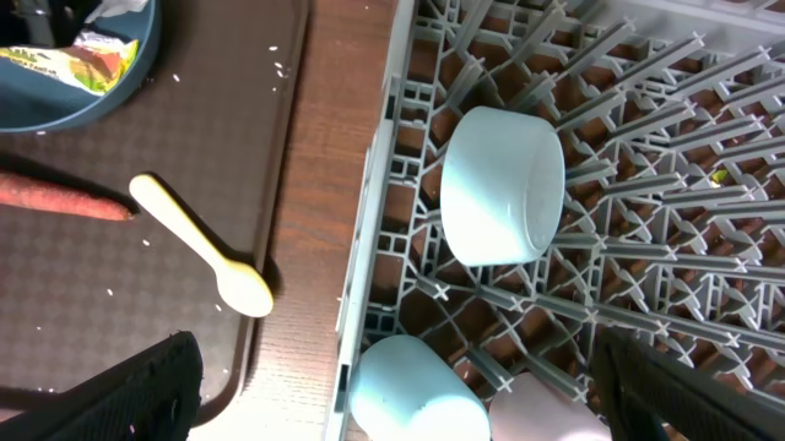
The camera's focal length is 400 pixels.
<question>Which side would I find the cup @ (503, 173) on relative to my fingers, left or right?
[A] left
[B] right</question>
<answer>B</answer>
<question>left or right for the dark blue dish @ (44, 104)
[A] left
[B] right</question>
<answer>A</answer>
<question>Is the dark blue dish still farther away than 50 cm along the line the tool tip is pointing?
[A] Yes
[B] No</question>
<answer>B</answer>
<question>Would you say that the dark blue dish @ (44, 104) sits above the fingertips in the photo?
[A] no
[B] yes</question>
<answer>B</answer>
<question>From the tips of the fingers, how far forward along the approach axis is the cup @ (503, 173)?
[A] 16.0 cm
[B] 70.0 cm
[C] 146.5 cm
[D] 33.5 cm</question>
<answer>A</answer>
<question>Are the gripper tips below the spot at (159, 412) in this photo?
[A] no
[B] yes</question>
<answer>A</answer>
